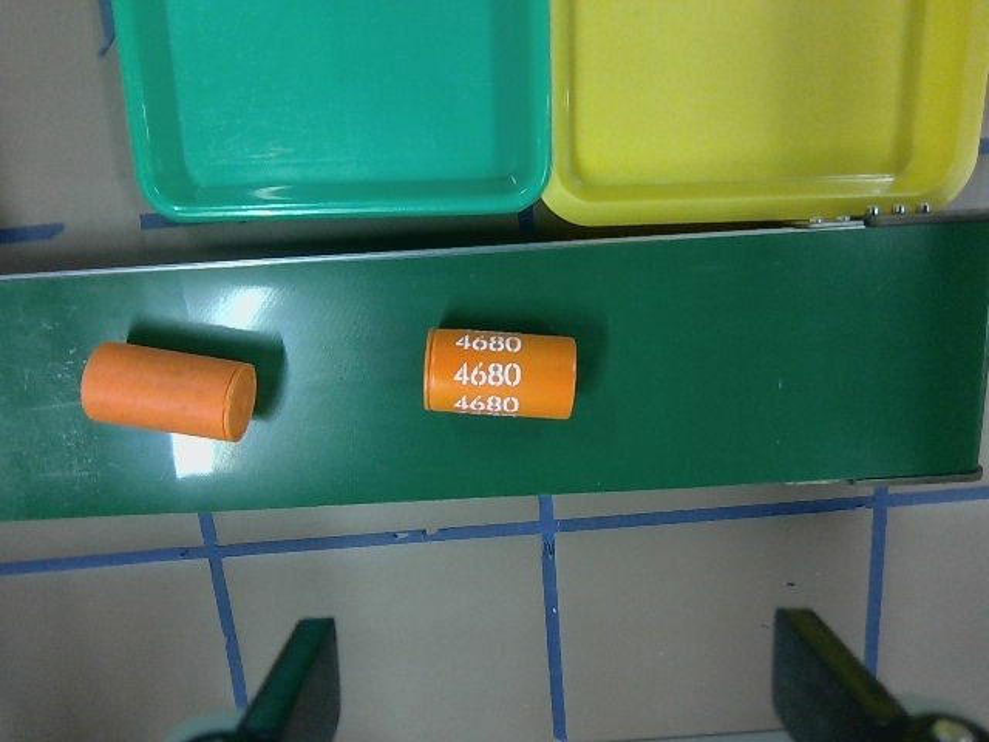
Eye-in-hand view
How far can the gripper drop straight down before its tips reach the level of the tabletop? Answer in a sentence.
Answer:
To bring its tips level with the tabletop, the hand must descend 331 millimetres.
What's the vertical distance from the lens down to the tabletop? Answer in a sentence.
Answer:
The lens's height over the tabletop is 471 millimetres.
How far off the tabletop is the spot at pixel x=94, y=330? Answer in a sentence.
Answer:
Measured up from the tabletop, the spot at pixel x=94, y=330 is at 65 millimetres.
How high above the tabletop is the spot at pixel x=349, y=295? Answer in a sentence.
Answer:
Measured up from the tabletop, the spot at pixel x=349, y=295 is at 65 millimetres.
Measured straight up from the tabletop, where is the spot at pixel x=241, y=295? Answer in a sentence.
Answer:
Measured up from the tabletop, the spot at pixel x=241, y=295 is at 65 millimetres.
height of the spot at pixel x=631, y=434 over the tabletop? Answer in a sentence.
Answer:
Measured up from the tabletop, the spot at pixel x=631, y=434 is at 69 millimetres.
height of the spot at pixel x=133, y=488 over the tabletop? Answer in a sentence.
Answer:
Measured up from the tabletop, the spot at pixel x=133, y=488 is at 68 millimetres.
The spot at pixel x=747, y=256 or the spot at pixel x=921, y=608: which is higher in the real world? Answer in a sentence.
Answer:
Of the spot at pixel x=747, y=256 and the spot at pixel x=921, y=608, the spot at pixel x=747, y=256 is higher.
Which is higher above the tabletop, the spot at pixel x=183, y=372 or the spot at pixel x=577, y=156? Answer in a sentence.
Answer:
Of the spot at pixel x=183, y=372 and the spot at pixel x=577, y=156, the spot at pixel x=183, y=372 is higher.
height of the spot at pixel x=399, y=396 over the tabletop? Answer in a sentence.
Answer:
The spot at pixel x=399, y=396 is 67 millimetres above the tabletop.
